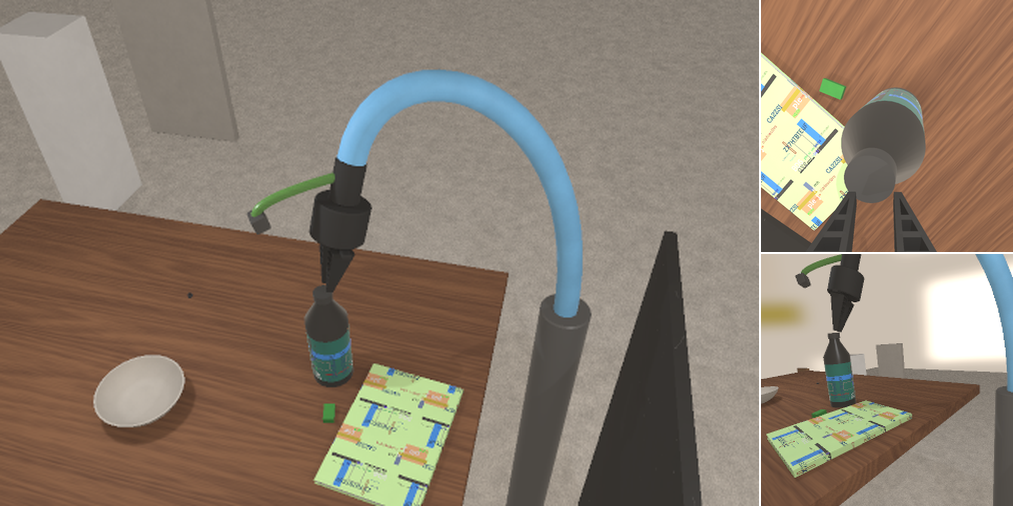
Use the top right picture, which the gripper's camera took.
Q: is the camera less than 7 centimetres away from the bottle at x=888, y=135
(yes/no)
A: No.
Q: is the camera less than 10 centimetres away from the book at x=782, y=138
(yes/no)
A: No.
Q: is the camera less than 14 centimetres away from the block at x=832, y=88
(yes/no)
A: No.
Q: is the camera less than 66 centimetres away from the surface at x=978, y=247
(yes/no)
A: Yes.
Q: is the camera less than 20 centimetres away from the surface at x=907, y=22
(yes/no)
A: No.
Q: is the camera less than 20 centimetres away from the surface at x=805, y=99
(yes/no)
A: No.
